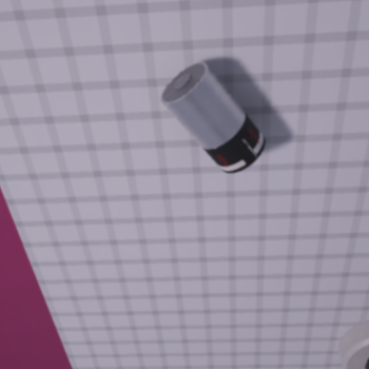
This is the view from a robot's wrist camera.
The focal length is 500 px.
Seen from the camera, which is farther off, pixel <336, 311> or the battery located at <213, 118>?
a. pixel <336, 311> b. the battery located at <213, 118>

a.

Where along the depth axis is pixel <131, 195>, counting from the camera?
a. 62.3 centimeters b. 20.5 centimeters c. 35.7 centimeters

c.

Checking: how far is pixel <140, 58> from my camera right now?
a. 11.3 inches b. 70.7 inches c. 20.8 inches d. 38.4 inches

a.

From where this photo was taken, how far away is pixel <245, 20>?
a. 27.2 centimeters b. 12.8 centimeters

a.

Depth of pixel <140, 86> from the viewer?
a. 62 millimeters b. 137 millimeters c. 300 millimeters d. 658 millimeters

c.

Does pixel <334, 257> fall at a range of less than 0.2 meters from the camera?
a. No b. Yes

a.

